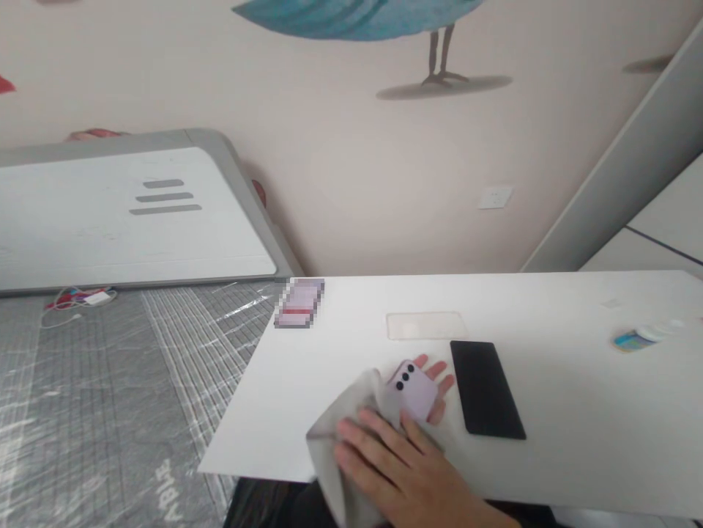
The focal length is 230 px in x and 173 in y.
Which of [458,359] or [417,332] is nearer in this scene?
[458,359]

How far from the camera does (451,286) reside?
1.736 feet

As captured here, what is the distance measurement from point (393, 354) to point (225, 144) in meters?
0.693

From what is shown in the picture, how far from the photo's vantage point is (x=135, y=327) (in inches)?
30.86

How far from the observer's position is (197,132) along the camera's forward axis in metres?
0.542

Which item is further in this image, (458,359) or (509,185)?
(509,185)

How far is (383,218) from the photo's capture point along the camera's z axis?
0.775 metres

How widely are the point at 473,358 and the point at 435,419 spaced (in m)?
0.146

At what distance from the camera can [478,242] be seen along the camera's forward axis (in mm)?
854

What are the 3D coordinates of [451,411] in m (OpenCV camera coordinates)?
(0.144, 0.282, 0.324)

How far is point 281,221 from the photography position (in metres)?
0.798

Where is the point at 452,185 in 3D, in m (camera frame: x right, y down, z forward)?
(0.329, -0.337, 0.748)

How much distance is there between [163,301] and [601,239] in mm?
1506

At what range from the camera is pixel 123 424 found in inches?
20.79

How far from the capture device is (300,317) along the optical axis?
498mm

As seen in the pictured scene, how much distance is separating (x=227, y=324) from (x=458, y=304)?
2.223 ft

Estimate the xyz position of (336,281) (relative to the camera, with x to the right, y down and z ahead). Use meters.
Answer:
(-0.036, 0.058, 0.578)

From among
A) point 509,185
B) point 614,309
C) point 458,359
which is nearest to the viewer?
point 458,359

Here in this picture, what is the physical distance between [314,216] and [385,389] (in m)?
0.678

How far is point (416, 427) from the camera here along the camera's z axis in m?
0.240

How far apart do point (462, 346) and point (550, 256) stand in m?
0.766

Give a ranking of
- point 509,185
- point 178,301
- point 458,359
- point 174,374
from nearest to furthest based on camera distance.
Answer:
point 458,359 < point 174,374 < point 509,185 < point 178,301
